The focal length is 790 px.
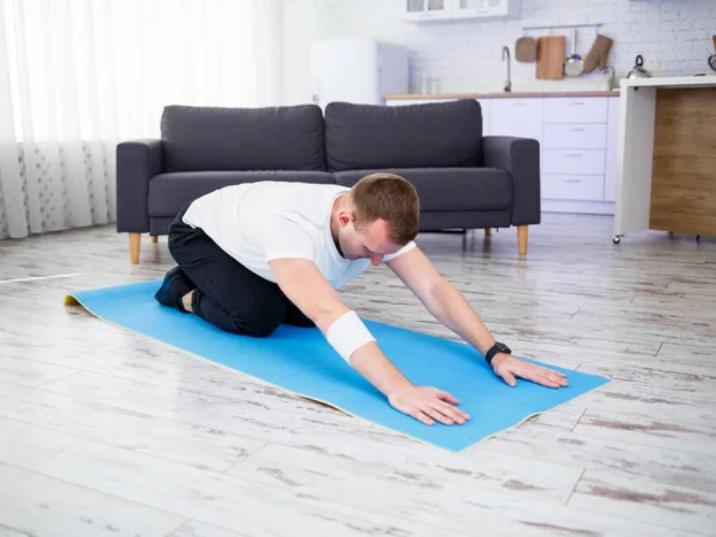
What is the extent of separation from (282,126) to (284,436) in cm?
284

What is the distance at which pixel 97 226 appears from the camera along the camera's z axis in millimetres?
5124

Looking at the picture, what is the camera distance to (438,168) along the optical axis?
13.4ft

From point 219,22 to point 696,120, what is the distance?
356 centimetres

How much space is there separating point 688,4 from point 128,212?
421cm

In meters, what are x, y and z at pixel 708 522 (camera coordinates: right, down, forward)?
(0.57, 0.42, 1.29)

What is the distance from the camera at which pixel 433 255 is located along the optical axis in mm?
3955

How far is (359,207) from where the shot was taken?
5.72 ft

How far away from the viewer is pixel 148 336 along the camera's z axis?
2433mm

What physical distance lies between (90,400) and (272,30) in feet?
17.3

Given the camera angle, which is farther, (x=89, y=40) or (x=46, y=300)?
(x=89, y=40)

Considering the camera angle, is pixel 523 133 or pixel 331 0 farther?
pixel 331 0

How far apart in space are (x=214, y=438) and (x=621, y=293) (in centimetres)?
193

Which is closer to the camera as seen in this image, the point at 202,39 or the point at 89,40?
the point at 89,40

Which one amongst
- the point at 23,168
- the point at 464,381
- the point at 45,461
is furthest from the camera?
the point at 23,168

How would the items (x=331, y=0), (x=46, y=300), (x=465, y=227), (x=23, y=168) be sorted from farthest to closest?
(x=331, y=0), (x=23, y=168), (x=465, y=227), (x=46, y=300)

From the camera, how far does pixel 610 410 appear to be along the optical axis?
1.80 meters

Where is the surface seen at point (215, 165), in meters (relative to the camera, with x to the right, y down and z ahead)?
(-0.75, -0.54, 4.18)

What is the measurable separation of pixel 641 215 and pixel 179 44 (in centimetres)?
336

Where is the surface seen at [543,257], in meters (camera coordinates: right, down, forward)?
(0.92, -0.06, 3.92)

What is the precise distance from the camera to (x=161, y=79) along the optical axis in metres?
5.54

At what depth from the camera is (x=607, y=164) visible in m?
5.54

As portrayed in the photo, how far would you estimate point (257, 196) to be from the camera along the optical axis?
83.6 inches
